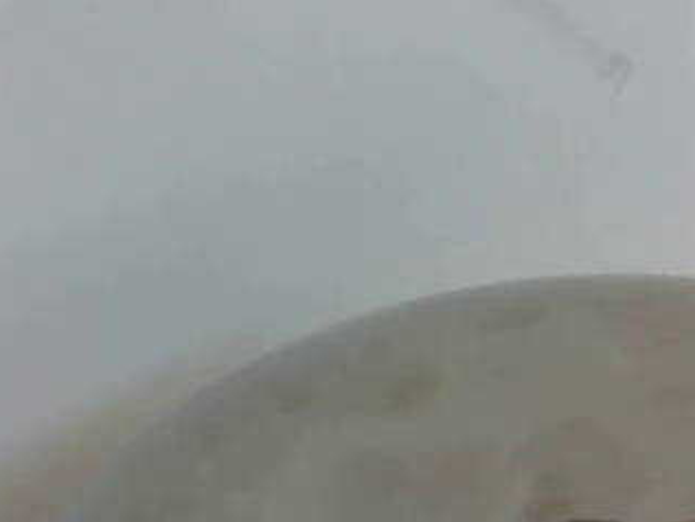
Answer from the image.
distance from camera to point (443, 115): 0.322 meters.
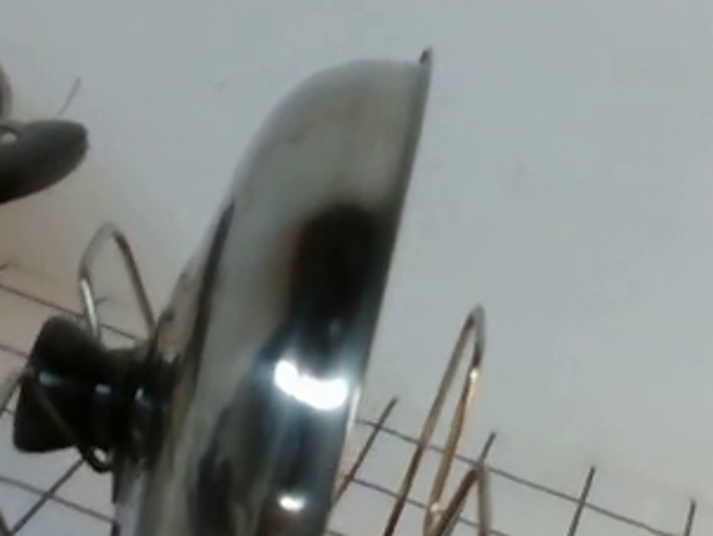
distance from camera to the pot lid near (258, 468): 0.305 meters.
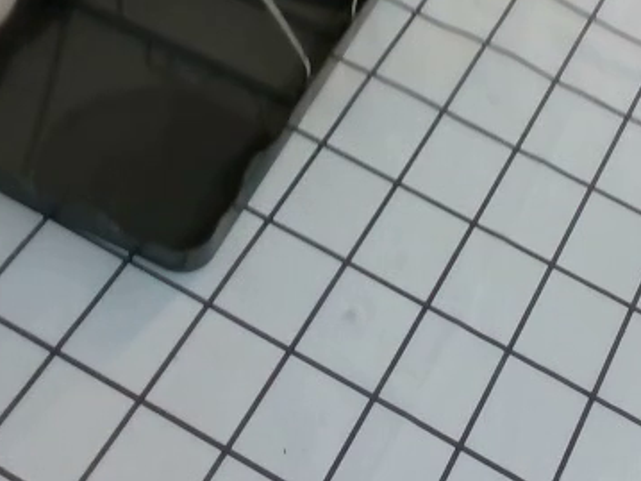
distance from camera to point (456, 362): 0.460 meters.
